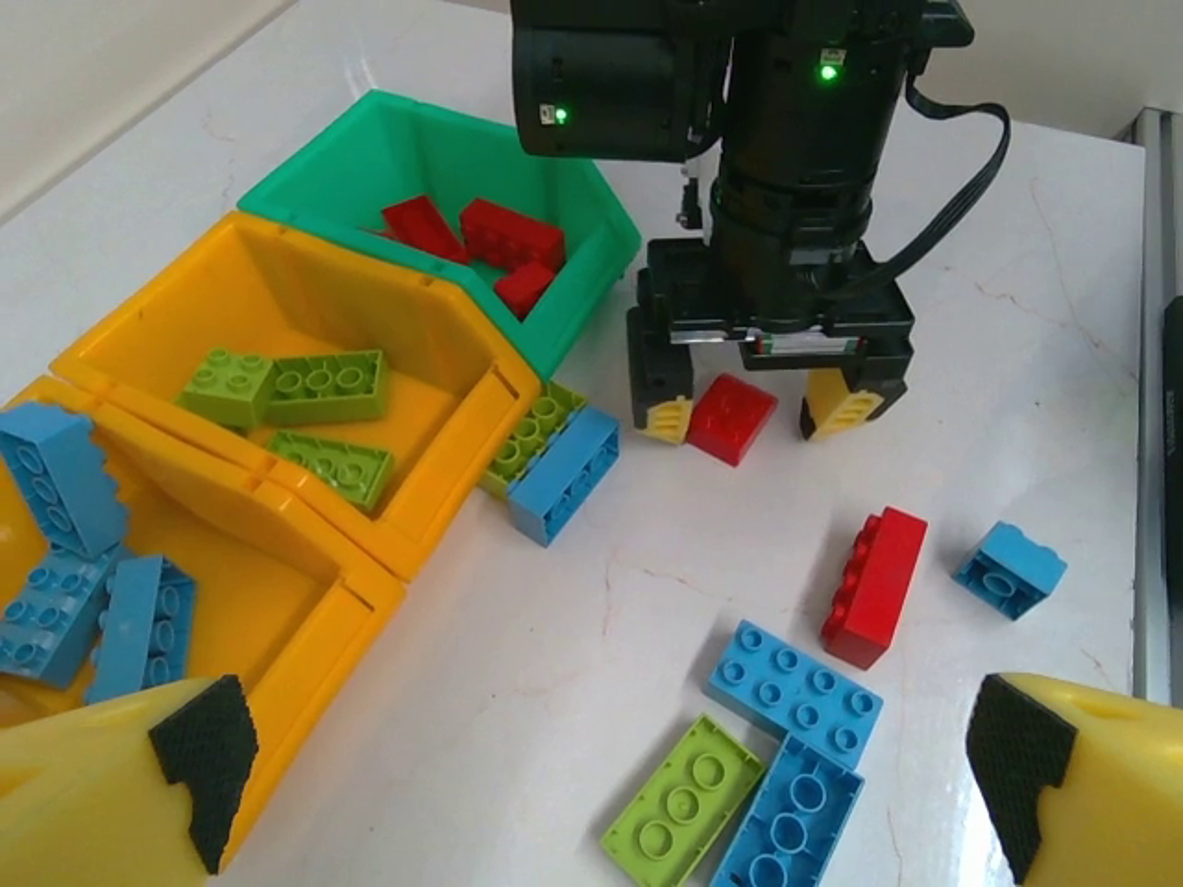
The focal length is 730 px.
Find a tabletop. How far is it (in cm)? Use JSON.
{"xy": [1036, 259], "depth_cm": 45.1}
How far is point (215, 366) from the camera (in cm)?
34.9
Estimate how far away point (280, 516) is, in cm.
27.3
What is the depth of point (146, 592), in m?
0.297
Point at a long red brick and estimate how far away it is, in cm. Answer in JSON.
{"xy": [873, 583], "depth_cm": 30.2}
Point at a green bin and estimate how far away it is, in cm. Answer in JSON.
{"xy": [577, 278], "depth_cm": 39.1}
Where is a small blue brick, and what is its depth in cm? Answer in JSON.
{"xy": [1008, 564], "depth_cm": 30.5}
